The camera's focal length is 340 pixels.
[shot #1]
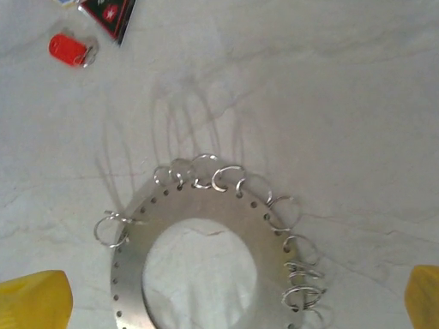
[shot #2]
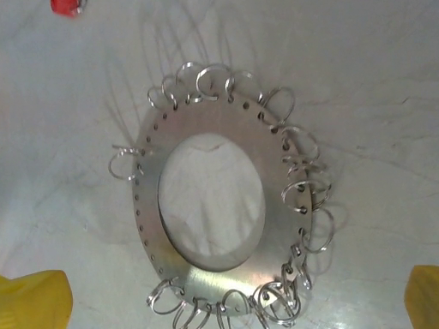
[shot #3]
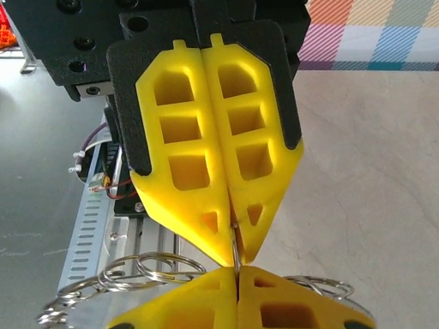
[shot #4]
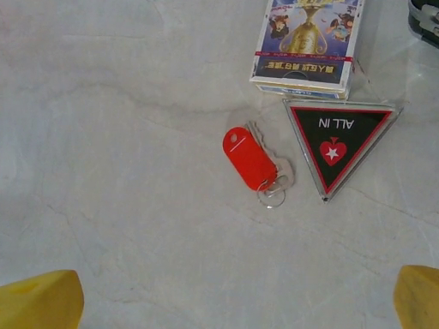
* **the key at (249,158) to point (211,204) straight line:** 4.2 centimeters
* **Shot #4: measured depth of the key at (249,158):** 22.0 centimeters
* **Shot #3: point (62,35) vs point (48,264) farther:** point (48,264)
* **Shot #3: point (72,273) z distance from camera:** 40.4 centimeters
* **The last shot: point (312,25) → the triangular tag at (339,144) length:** 7.3 centimeters
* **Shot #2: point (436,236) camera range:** 13.9 centimeters
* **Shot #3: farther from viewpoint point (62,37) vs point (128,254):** point (128,254)
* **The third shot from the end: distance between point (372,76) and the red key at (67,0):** 26.9 centimeters
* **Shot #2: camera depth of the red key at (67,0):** 29.5 centimeters
